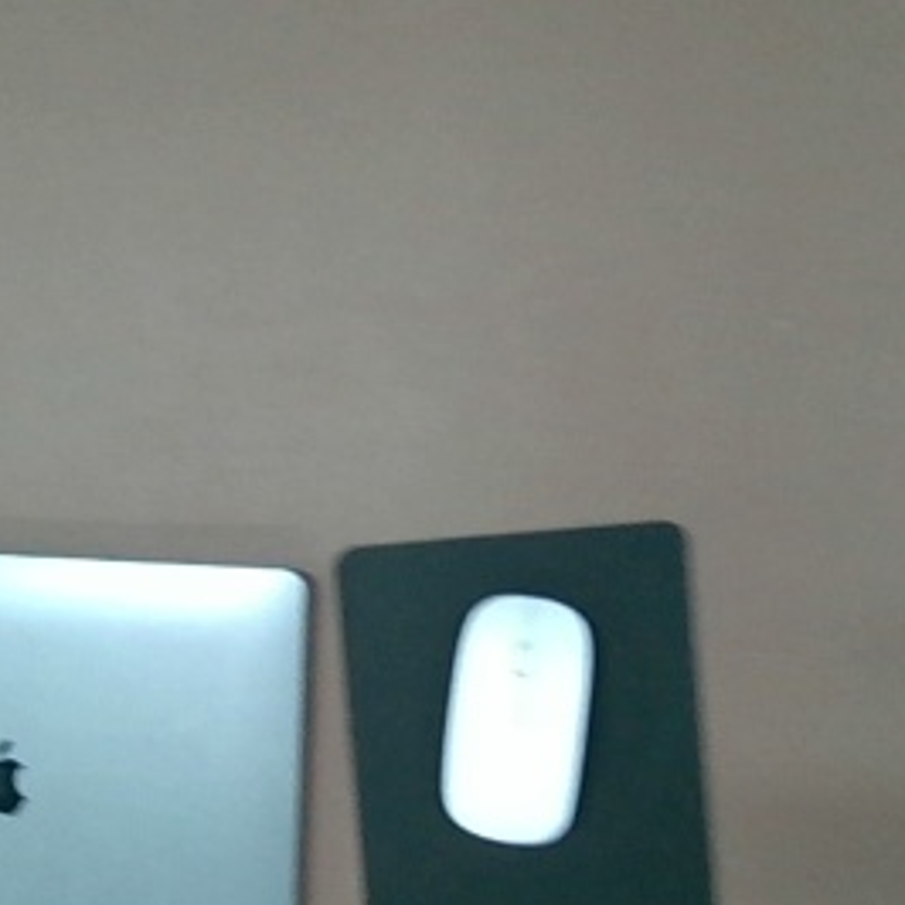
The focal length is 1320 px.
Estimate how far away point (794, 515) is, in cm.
59.1
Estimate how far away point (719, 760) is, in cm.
59.9
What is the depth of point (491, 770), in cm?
59.3
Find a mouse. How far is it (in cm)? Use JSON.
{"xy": [518, 716], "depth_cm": 59.0}
